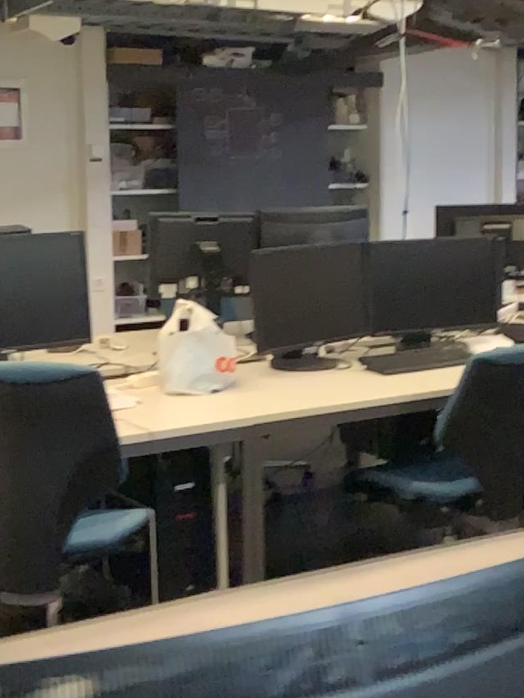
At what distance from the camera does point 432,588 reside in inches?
37.4

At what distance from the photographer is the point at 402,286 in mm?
4881

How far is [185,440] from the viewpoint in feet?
12.4

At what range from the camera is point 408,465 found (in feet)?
14.0

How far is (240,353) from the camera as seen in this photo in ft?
14.5

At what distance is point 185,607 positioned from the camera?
90 centimetres

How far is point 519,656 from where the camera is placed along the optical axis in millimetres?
972
